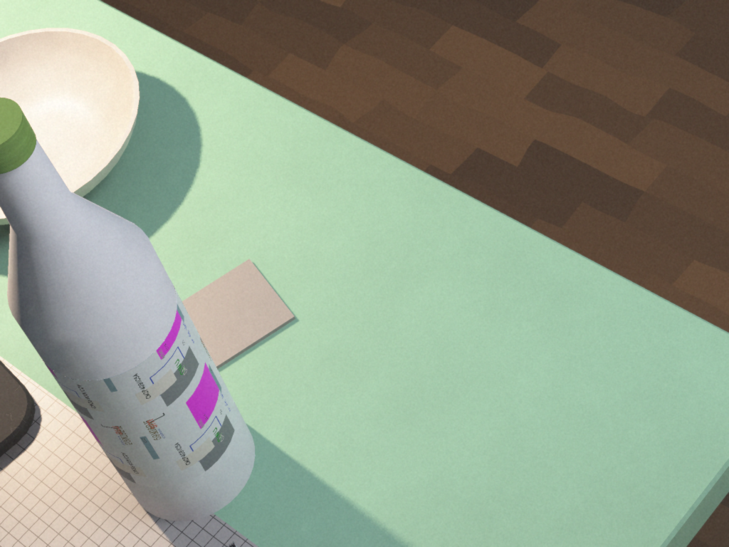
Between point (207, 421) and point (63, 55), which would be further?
point (63, 55)

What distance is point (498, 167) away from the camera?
1.927 meters

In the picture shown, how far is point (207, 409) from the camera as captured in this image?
0.891 m

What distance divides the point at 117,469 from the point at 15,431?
0.107 meters

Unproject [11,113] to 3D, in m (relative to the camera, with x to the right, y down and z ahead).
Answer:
(-0.154, -0.070, 0.733)

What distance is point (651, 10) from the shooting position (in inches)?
79.49

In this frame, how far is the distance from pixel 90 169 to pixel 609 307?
1.204 feet

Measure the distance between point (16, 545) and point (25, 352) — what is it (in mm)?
136

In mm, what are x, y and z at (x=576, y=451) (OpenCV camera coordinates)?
(116, 98, 919)

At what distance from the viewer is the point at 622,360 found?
94.7 centimetres

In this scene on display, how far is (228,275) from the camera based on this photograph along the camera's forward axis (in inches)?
40.99

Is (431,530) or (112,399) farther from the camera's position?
(431,530)

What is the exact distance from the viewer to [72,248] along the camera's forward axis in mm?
779

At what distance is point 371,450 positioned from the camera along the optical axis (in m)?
0.948

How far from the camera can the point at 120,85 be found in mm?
1129

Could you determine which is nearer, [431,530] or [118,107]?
[431,530]

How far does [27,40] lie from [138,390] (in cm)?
40.1
